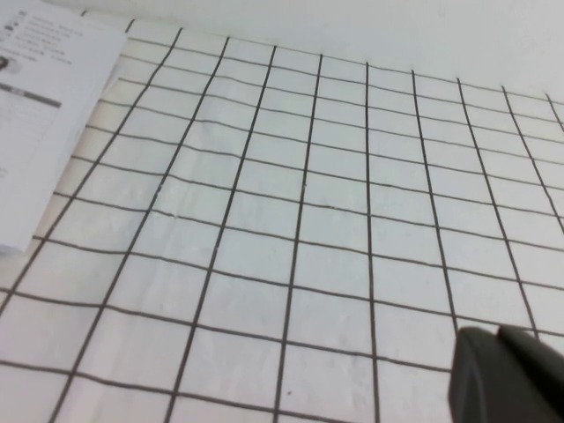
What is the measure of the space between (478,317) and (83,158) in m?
0.277

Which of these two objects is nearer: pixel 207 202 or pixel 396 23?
pixel 207 202

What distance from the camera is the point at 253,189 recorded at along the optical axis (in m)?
0.375

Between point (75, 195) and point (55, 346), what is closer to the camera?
point (55, 346)

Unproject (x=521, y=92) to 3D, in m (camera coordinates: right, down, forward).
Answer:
(0.248, -0.135, 0.555)

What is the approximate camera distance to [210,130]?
16.53 inches

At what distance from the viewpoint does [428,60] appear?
21.72 inches

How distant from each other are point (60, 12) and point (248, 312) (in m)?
0.343

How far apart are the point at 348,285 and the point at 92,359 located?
0.486 feet

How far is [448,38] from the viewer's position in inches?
21.03

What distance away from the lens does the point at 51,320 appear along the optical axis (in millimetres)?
272

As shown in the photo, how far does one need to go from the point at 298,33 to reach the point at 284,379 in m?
0.387

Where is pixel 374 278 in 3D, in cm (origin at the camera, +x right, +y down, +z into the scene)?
(5.8, 3.4, 32.8)

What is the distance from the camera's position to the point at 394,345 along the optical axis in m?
0.294

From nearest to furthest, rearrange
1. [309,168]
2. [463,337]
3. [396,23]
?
[463,337], [309,168], [396,23]

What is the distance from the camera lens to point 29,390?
245mm

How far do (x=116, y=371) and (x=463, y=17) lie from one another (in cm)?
45.3

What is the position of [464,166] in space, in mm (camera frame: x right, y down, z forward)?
(150, -47, 439)

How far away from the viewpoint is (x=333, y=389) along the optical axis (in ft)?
0.883

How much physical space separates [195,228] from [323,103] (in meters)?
0.204

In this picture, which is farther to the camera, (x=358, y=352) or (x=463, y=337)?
(x=358, y=352)

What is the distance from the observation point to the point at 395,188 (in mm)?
402

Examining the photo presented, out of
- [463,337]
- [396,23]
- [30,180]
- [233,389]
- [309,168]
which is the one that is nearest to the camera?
[463,337]
